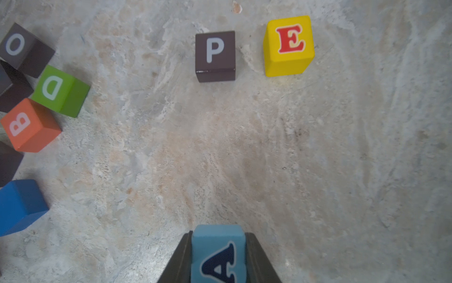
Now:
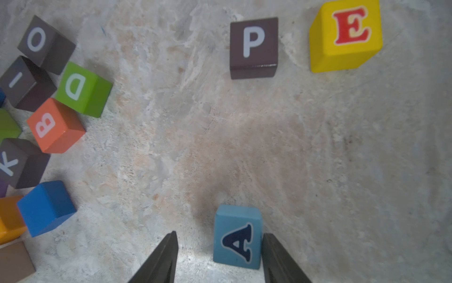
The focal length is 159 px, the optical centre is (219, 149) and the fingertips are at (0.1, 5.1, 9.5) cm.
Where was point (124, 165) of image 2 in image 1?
[100, 162]
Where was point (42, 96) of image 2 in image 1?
[17, 97]
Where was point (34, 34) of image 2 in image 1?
[13, 40]
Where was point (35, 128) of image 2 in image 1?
[9, 127]
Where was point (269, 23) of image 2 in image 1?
[227, 35]
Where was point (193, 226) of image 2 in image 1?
[165, 216]
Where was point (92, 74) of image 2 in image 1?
[69, 76]
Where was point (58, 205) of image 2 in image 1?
[28, 203]
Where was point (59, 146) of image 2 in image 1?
[33, 144]
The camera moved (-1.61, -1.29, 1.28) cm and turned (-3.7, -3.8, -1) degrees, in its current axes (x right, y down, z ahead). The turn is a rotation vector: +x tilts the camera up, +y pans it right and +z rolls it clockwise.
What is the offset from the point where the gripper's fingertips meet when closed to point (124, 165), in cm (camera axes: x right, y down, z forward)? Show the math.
In image 1: (100, 162)
Lens distortion: small
Without the rotation = (100, 162) rotated by (3.7, 3.8, 1) degrees = (116, 149)
Disparity in y = 149 - 165 = -16 px
Pixels from centre = 149 - 149 = 0 px
Depth = (focal length * move down - pixels from centre * move ahead) / disparity = (159 * (-1.29) - 0 * 1.28) / (-16) = (-205.11 - 0) / (-16) = -205.11 / (-16) = 12.8 cm
Right of the camera ~ -7.6 cm
Down from the camera ~ 1.1 cm
Offset = (right, down, depth) - fingertips = (-7.6, 1.1, 12.8) - (0.1, 5.1, 9.5) = (-7.7, -4.0, 3.3) cm
Between the fingers? no
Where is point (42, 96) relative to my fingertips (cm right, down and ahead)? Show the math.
In image 1: (17, 97)
Lens distortion: small
Without the rotation = (17, 97) rotated by (3.7, 3.8, 1) degrees = (39, 87)
Disparity in y = 87 - 96 = -9 px, too small to triangulate
Depth ~ 14.0 cm
Right of the camera ~ -15.7 cm
Down from the camera ~ -4.5 cm
Offset = (right, down, depth) - fingertips = (-15.7, -4.5, 14.0) - (0.1, 5.1, 9.5) = (-15.8, -9.6, 4.5) cm
Between the fingers? no
